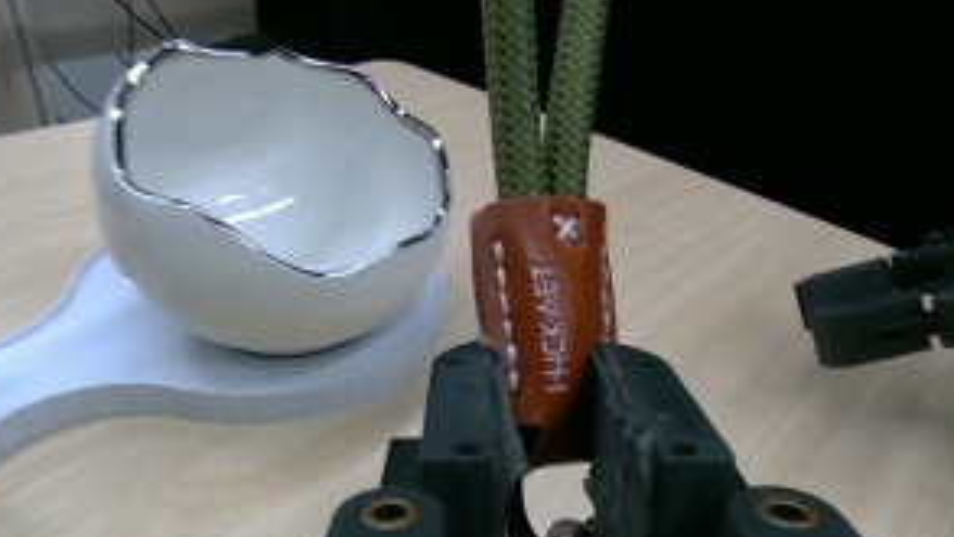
- For my lab report, what is the width of the white bowl?
- ~122 mm
- Quick one: depth of the orange leather tag?
- ~91 mm
